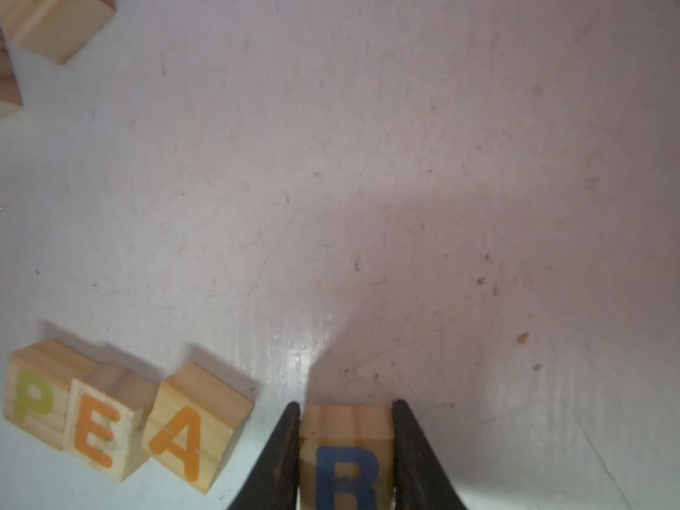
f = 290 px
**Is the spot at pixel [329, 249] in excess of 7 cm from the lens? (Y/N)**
Y

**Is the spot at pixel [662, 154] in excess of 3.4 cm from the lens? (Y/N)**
Y

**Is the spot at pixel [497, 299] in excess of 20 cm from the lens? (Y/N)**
N

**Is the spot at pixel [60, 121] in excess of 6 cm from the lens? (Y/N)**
Y

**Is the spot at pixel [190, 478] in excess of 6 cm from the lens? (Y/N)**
Y

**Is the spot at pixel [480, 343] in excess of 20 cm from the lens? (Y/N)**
N

